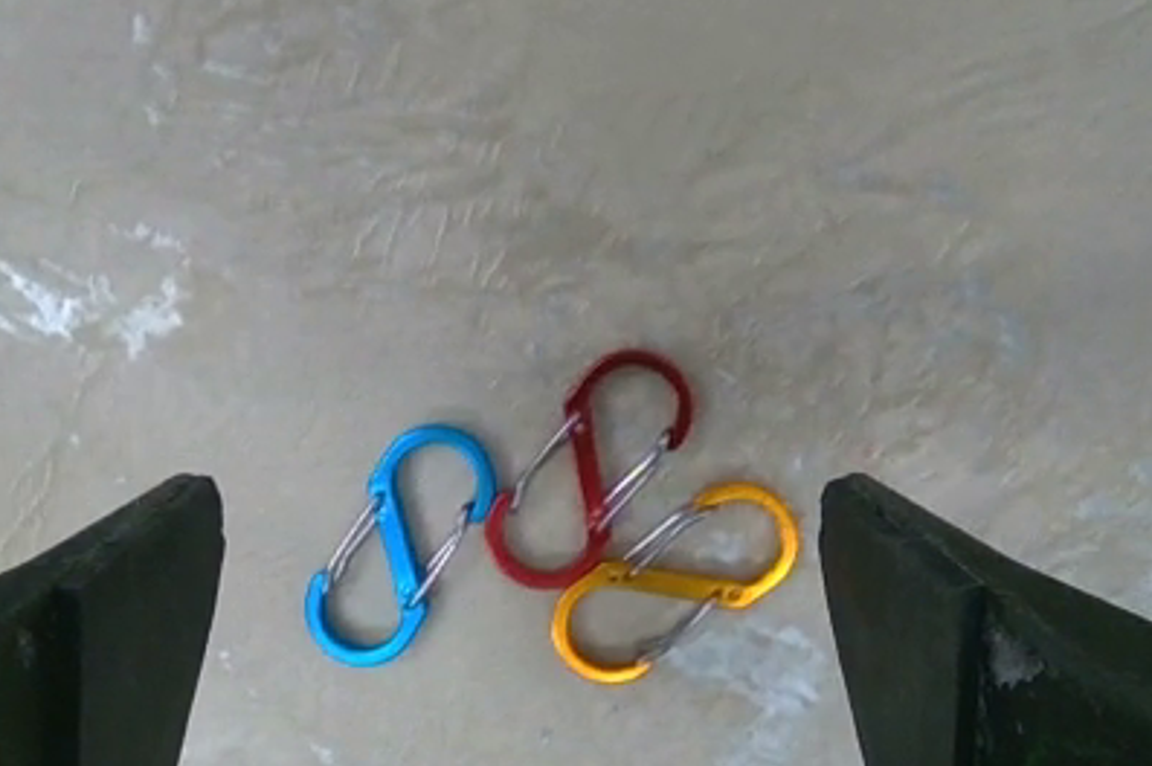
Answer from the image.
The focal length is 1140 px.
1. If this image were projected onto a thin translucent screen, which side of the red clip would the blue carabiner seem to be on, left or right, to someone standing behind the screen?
right
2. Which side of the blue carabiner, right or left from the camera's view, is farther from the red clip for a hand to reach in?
left
